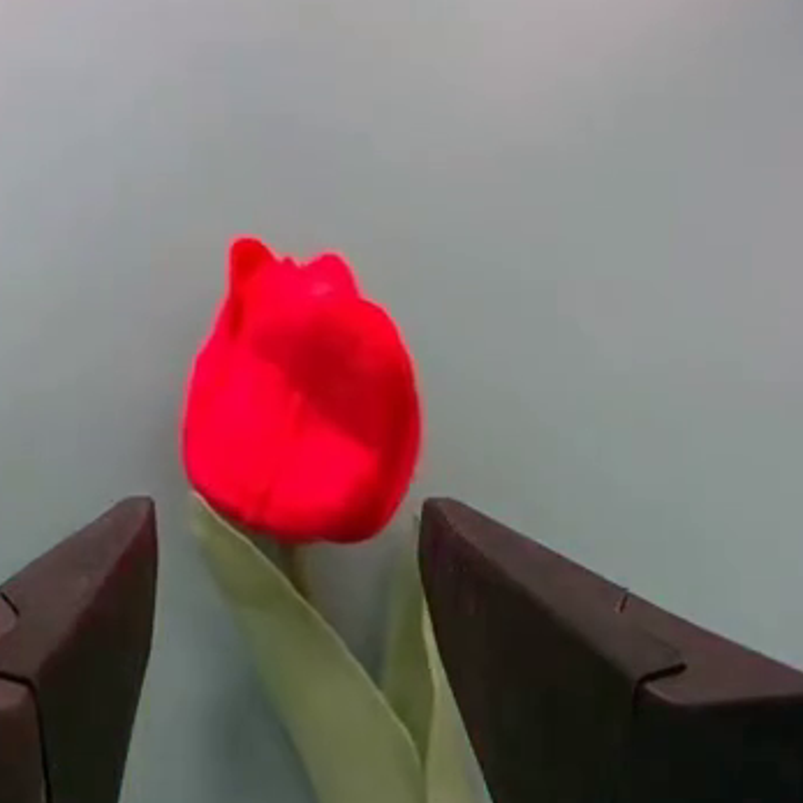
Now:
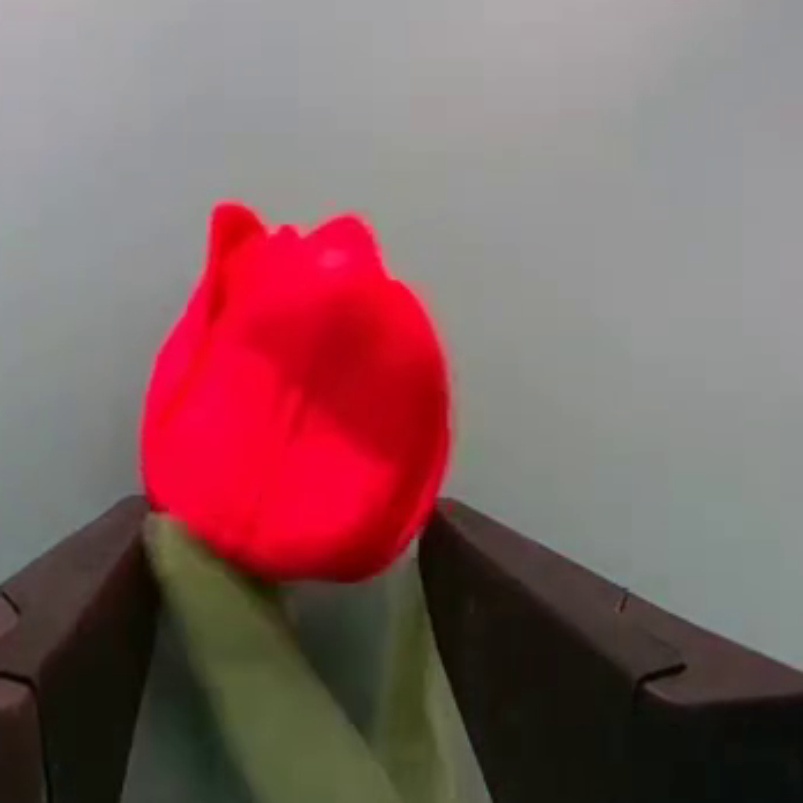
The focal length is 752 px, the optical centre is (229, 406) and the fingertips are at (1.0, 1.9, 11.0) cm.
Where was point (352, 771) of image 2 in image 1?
[360, 705]
